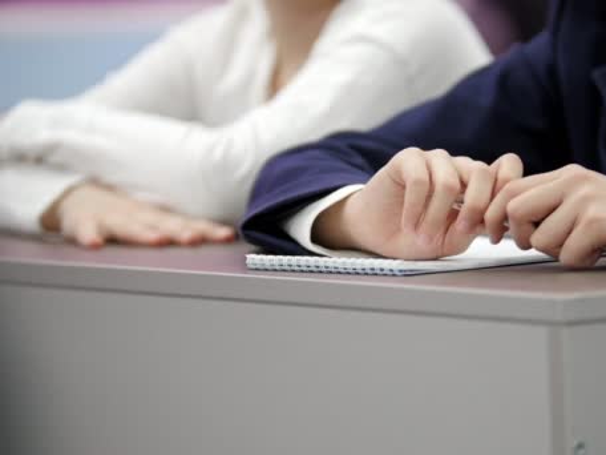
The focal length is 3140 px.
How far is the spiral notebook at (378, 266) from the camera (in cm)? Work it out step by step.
Opposite edges: (256, 270), (533, 250)
Physical size ≈ 24.2 cm
Size in the image = √((533 - 256)² + (270 - 250)²) = 278 px
Depth = focal length × physical size / size in the image = 3140 × 24.2 / 278 = 273.3 cm
